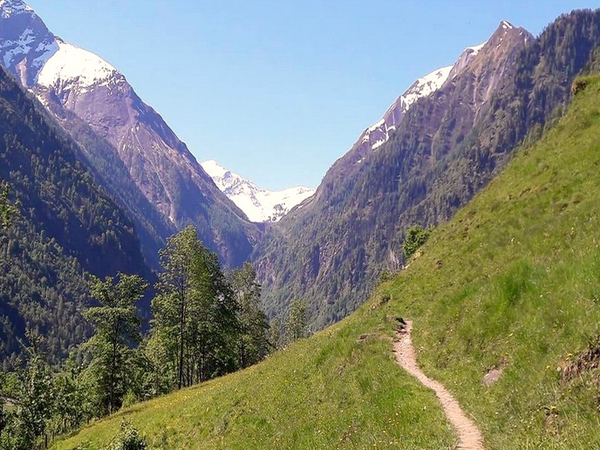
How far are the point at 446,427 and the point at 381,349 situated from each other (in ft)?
34.6

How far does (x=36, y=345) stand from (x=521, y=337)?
163 feet

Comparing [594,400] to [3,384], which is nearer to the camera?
[594,400]

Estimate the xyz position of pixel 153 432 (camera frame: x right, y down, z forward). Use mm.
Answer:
(-8951, 12726, 30378)

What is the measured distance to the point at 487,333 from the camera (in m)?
20.3

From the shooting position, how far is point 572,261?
18.0m

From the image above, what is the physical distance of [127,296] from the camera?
55385 mm

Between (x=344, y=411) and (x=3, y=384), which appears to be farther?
(x=3, y=384)

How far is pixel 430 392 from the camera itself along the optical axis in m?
18.5

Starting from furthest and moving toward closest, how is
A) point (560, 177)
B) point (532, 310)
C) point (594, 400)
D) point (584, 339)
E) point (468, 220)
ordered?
1. point (468, 220)
2. point (560, 177)
3. point (532, 310)
4. point (584, 339)
5. point (594, 400)

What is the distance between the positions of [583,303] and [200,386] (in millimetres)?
38677

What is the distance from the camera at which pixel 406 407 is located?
16.8 m

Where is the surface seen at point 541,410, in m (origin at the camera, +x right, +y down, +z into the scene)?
(5.73, 4.51, 13.10)

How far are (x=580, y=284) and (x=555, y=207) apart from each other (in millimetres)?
18718

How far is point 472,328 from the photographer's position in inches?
852

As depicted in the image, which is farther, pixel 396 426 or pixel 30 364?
pixel 30 364

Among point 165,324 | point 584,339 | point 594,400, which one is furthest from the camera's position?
point 165,324

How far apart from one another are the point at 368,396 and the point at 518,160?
37.5 meters

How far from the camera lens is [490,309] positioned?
69.1 ft

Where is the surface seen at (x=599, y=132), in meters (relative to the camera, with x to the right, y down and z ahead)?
(21.01, -6.45, 40.35)

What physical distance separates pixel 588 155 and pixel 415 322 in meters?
18.1

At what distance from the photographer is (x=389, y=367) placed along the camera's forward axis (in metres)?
21.9

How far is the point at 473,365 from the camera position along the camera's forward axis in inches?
768
